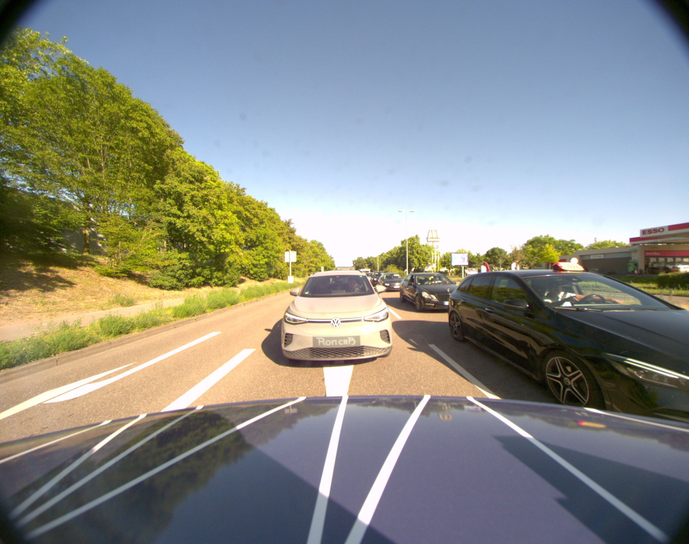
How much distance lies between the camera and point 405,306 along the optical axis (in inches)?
456

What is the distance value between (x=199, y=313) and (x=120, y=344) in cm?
320

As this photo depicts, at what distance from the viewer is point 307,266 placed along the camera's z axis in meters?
68.2

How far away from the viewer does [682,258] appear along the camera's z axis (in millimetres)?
35072

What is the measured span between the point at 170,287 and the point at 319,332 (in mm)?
15969

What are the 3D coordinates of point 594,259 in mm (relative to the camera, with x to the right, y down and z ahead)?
(41970, -2501, 40783)

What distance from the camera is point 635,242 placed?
3458cm

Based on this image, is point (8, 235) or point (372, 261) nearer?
point (8, 235)

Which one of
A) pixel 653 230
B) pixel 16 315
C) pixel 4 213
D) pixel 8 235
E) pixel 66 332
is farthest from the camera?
pixel 653 230

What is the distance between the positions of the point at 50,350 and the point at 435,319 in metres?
9.41

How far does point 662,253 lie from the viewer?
34.6 metres

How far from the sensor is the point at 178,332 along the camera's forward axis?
7.70 m

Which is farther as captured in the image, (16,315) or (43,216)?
(43,216)

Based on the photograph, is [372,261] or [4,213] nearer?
[4,213]

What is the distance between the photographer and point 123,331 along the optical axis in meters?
5.98

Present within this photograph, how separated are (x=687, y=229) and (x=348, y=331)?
40.9m

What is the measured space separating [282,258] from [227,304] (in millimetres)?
25040

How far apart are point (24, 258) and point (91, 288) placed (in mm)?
3311

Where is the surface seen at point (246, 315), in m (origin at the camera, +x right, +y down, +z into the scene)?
(-4.27, 1.77, 10.43)

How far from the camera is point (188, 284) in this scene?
647 inches

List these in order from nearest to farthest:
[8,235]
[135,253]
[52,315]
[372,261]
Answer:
[52,315] < [8,235] < [135,253] < [372,261]

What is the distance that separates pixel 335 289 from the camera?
509 cm

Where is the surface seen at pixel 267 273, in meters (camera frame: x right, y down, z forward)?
(-10.40, -0.14, 32.21)
